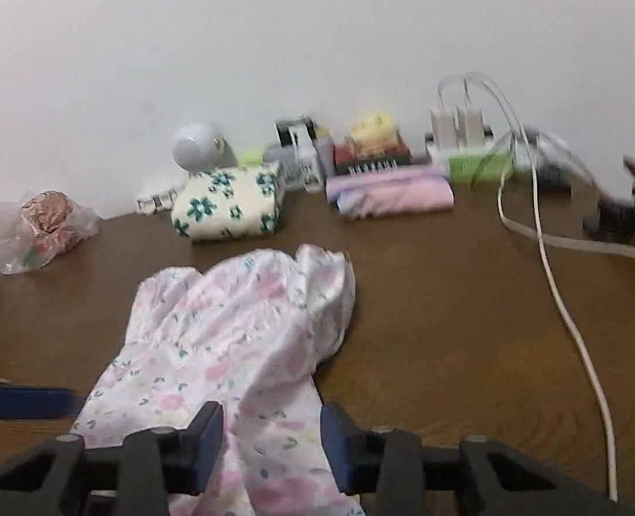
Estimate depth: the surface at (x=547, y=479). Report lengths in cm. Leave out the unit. 6.9
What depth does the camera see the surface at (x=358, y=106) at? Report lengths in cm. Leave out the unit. 64.4
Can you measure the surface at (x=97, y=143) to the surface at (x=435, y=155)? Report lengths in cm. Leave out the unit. 56.5
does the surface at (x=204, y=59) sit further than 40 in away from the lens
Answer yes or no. No.
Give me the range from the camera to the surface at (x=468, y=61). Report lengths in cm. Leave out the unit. 59.5
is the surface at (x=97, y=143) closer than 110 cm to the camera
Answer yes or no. Yes.
